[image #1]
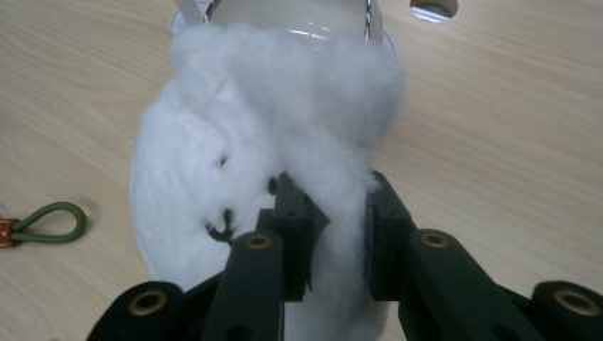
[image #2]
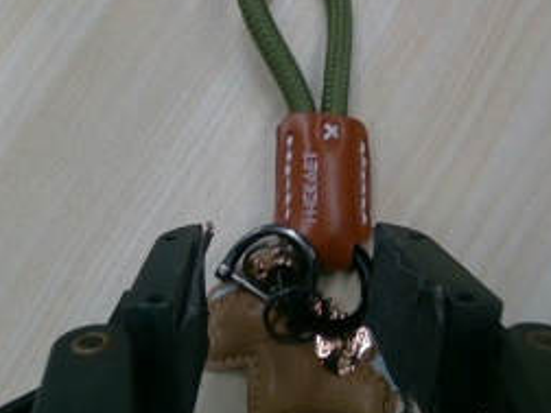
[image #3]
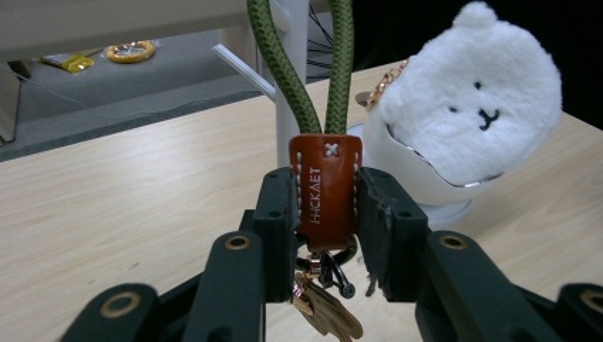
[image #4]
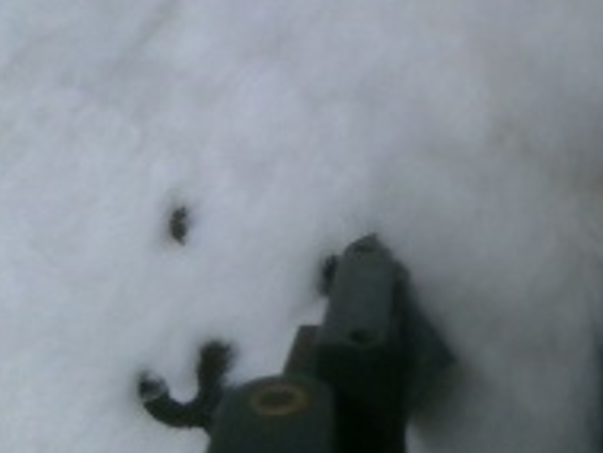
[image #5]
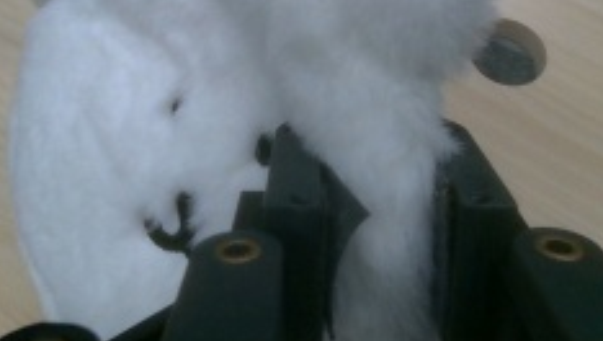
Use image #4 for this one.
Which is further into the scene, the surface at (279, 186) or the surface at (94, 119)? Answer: The surface at (94, 119)
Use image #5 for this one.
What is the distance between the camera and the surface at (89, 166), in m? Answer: About 0.123 m
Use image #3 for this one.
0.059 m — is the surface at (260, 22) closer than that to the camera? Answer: Nope
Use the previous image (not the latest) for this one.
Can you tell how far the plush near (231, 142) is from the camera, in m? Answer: About 0.112 m
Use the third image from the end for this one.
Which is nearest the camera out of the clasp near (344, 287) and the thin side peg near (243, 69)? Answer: The clasp
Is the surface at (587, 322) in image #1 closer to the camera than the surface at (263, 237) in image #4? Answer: Yep
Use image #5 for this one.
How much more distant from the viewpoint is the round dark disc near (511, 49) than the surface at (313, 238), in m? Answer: About 0.257 m
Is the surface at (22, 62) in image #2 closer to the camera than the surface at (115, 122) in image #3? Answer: Yep
